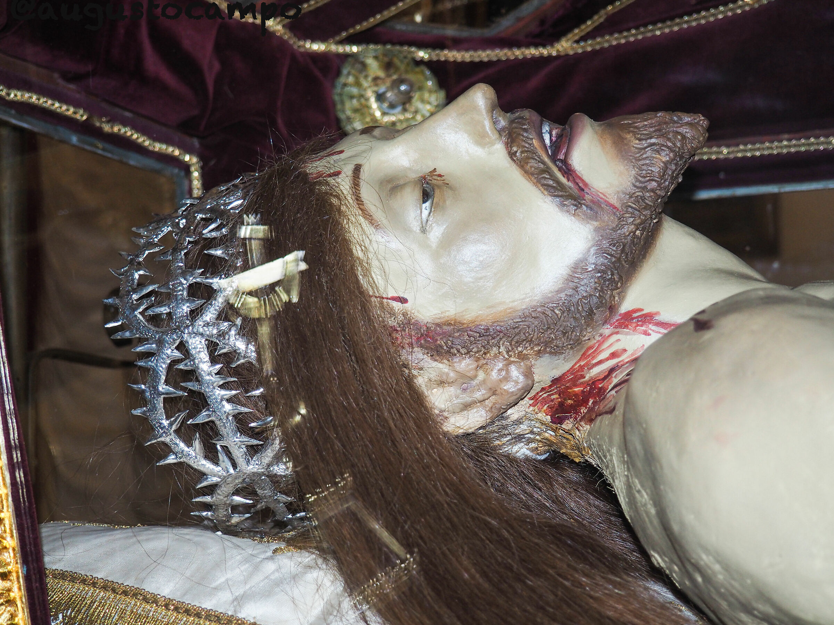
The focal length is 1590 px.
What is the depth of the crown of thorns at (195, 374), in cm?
79.5
